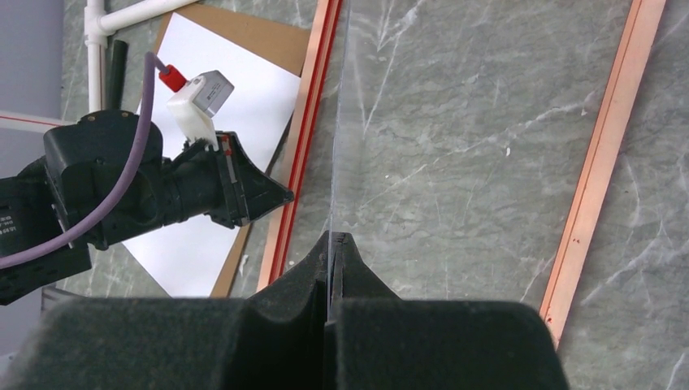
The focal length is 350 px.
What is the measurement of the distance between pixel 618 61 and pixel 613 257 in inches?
6.88

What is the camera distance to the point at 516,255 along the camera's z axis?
1.136 ft

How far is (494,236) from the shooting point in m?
0.355

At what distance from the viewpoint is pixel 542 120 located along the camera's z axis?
0.337 meters

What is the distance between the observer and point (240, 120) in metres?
0.497

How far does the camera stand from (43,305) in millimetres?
738

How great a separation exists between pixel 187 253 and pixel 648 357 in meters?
0.570

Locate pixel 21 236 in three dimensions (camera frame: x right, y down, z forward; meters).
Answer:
(-0.238, 0.031, 0.252)

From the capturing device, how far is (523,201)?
1.127 feet

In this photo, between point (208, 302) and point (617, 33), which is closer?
point (208, 302)

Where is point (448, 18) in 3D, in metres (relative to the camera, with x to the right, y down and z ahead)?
(0.104, -0.188, 0.376)

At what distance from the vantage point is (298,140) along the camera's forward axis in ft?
1.455

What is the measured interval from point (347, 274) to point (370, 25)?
0.390 metres

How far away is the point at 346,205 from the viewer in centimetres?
42.7

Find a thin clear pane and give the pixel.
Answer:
(337, 122)

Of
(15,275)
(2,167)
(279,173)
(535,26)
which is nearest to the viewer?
(15,275)

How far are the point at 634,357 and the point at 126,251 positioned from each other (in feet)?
2.364

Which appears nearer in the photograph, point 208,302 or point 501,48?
point 208,302
